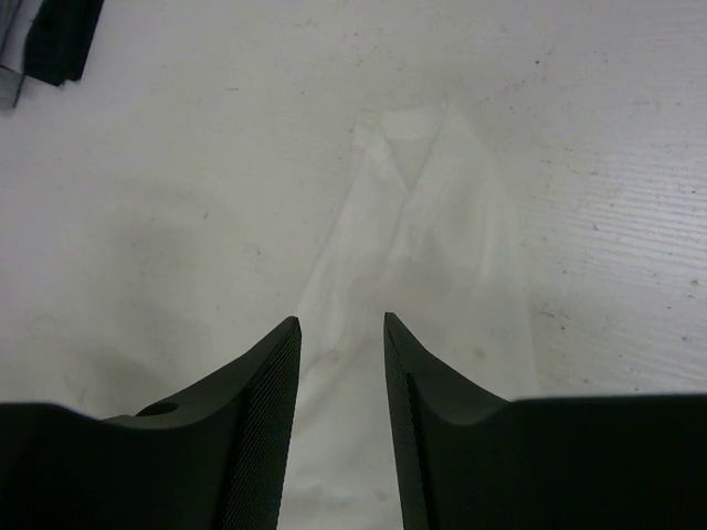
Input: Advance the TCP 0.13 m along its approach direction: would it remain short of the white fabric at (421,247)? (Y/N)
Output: N
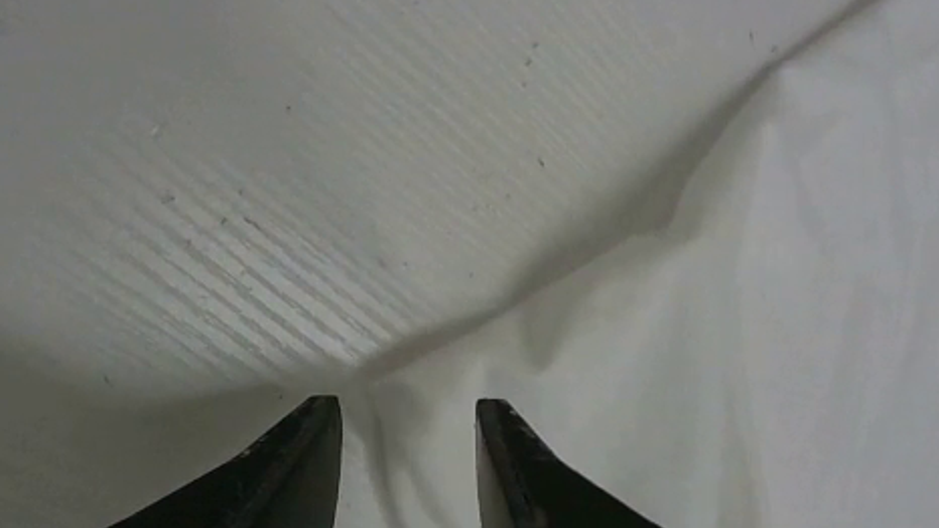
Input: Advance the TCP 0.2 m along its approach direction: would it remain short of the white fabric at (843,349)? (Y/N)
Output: N
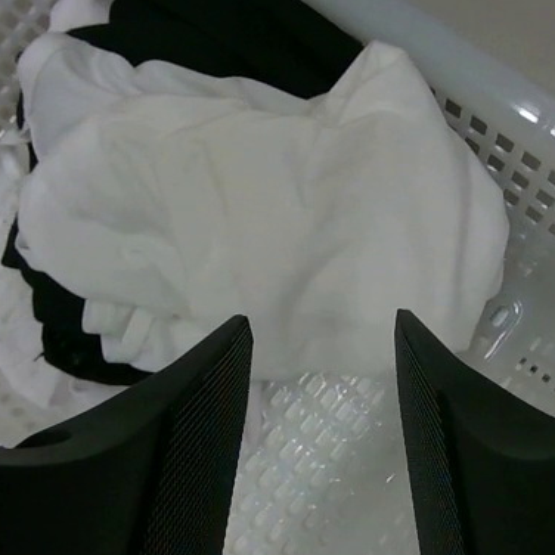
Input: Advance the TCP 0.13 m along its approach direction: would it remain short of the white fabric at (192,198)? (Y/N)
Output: N
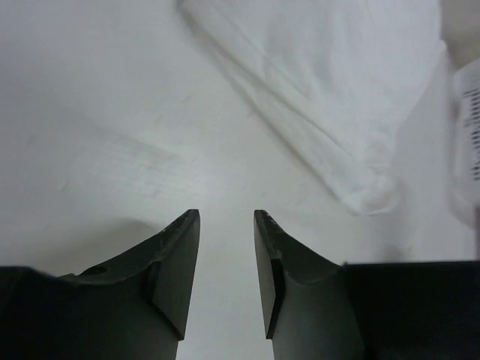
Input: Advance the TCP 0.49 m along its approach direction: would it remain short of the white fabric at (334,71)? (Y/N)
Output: N
